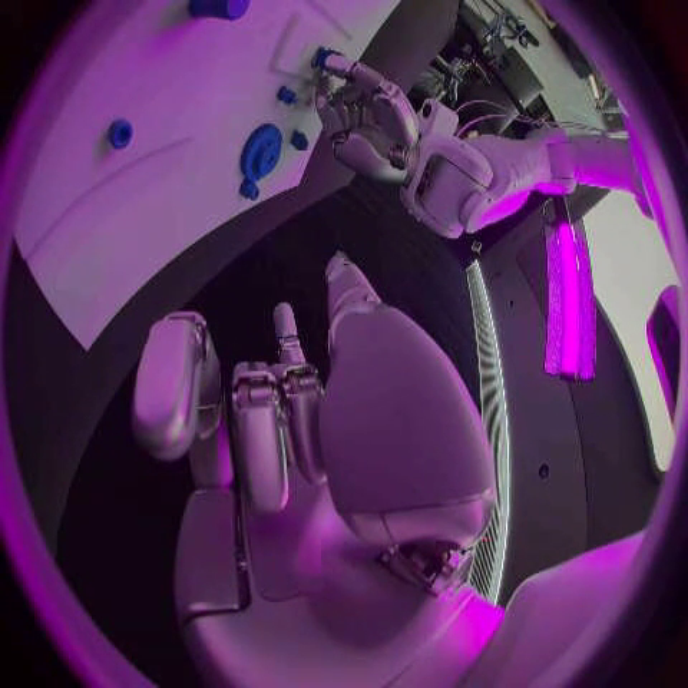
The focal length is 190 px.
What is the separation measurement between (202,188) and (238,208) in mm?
83

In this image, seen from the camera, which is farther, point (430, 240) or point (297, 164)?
point (430, 240)

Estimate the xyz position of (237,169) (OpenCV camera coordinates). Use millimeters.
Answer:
(-117, -162, 172)

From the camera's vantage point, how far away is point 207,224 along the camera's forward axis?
187 mm

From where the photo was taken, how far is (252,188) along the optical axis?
20.2 centimetres

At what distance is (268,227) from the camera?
36.8 cm

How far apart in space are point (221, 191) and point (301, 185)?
0.795 feet

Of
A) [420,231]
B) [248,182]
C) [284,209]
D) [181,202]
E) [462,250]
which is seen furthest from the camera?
[462,250]

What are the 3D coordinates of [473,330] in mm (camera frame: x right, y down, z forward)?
(1490, -119, 1829)

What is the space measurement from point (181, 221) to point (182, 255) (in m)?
0.05

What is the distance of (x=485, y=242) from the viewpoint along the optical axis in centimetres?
233.7

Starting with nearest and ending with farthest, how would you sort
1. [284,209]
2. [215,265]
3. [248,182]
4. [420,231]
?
1. [248,182]
2. [215,265]
3. [284,209]
4. [420,231]

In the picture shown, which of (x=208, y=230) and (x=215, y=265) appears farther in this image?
(x=215, y=265)

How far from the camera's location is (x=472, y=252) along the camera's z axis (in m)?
2.50

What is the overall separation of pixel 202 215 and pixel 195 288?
118 millimetres

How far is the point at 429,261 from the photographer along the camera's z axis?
1.76 metres

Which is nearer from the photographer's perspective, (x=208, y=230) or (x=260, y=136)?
(x=260, y=136)

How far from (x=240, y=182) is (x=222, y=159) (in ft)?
0.16

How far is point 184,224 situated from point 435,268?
6.769ft

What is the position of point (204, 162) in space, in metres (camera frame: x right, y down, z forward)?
(-0.126, -0.137, 0.125)

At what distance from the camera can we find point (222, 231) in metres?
0.24

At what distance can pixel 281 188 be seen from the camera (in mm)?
293

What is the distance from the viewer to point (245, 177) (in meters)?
0.19
